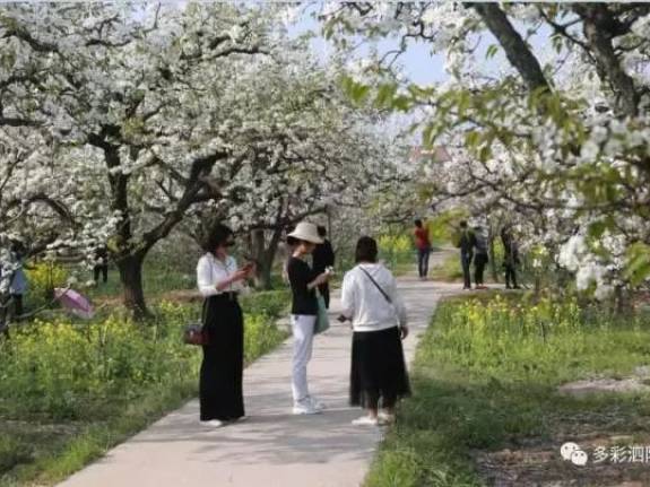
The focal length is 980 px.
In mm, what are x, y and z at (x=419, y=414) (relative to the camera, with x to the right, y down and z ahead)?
(729, 1310, 7539)

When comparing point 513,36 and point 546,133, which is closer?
point 546,133

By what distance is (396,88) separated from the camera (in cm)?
319

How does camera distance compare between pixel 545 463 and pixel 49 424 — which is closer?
pixel 545 463

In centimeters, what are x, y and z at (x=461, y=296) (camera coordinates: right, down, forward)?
(269, 104, 1930)

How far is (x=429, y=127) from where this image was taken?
3.09 meters

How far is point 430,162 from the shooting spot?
145 inches

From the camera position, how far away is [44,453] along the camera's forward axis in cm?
692

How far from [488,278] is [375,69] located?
21.2 meters

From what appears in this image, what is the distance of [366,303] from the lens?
7203mm

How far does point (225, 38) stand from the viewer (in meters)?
13.3

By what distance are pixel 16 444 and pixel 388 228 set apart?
1615 centimetres

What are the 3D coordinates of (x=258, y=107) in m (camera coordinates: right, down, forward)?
(-0.98, -1.99, 14.37)

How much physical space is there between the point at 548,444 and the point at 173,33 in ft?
24.2

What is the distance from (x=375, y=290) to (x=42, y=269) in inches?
461

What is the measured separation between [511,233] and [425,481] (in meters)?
10.0

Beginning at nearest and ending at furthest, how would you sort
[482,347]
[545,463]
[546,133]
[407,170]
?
[546,133], [545,463], [482,347], [407,170]

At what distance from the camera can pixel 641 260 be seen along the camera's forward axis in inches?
113

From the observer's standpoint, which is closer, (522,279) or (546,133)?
(546,133)

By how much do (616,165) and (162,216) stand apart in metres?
15.2

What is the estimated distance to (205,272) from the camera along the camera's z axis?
7628 mm

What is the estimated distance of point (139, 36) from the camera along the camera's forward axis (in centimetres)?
1053

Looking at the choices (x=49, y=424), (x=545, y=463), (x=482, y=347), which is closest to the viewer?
(x=545, y=463)
